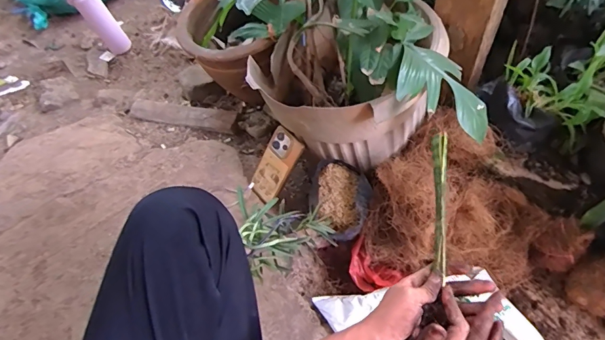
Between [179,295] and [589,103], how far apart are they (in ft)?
2.367

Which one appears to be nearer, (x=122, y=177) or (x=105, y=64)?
(x=122, y=177)

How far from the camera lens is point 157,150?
0.969m

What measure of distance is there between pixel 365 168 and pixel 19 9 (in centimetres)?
139.8

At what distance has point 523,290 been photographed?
0.706m

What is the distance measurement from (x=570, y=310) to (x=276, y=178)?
0.587 meters

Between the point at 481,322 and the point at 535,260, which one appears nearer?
the point at 481,322

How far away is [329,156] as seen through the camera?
748mm

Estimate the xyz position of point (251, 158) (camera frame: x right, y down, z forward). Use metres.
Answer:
(-0.123, -0.027, 0.930)

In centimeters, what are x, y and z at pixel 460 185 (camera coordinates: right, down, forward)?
(26.9, 2.6, 65.9)

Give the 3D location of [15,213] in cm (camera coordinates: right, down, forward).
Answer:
(-63.6, 9.5, 86.0)

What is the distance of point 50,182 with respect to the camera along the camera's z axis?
91.3 cm

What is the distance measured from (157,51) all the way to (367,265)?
3.224 ft

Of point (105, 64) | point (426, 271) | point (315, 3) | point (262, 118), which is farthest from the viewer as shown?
point (105, 64)

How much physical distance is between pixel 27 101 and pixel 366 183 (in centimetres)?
110.7

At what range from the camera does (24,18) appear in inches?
53.27

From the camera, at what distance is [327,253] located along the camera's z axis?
2.626 ft

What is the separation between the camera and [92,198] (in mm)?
885

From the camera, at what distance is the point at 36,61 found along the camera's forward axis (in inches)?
51.60

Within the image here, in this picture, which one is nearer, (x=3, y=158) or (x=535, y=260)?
(x=535, y=260)

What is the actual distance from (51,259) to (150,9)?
979mm

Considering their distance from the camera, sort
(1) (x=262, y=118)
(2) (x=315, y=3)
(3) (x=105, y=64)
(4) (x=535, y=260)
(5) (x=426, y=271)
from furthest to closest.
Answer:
(3) (x=105, y=64), (1) (x=262, y=118), (2) (x=315, y=3), (4) (x=535, y=260), (5) (x=426, y=271)

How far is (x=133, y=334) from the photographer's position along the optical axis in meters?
0.401
